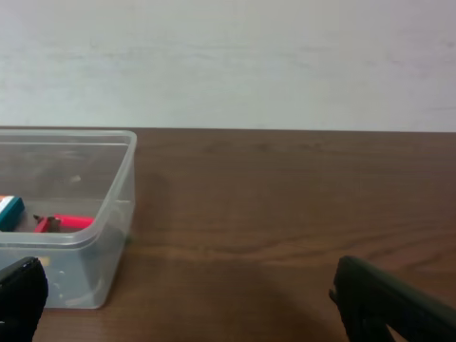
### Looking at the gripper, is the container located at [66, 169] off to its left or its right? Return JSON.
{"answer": "left"}

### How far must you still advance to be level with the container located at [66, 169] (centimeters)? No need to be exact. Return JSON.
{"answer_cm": 30}

